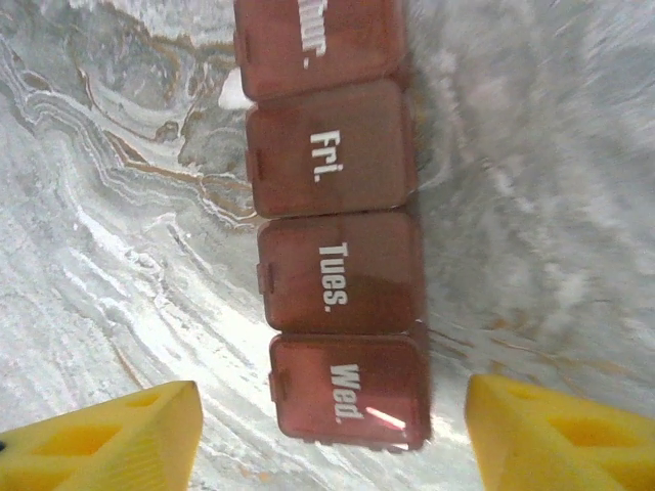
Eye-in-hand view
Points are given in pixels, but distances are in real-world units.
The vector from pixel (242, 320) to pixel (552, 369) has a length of 4 inches.
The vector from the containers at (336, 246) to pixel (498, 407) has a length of 2 inches.
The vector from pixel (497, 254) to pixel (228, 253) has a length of 3 inches.
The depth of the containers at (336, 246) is 4 inches.
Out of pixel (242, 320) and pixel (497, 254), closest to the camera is pixel (497, 254).
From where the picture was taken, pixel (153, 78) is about 5 inches away.
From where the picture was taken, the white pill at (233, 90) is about 5 inches away.
